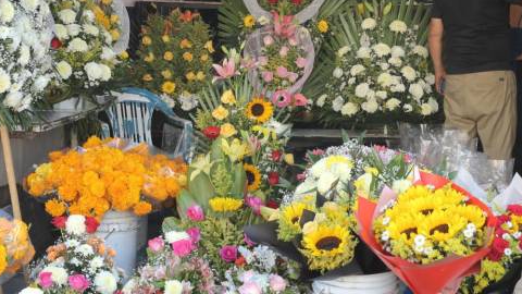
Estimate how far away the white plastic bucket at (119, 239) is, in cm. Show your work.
Opposite edges: (125, 211), (125, 277)
Actual span ≈ 24.0 cm
Span in pixels = 277 − 211 = 66 px
Focal length ≈ 880 px
Depth = focal length × actual span / span in pixels = 880 × 24.0 / 66 = 320.0 cm
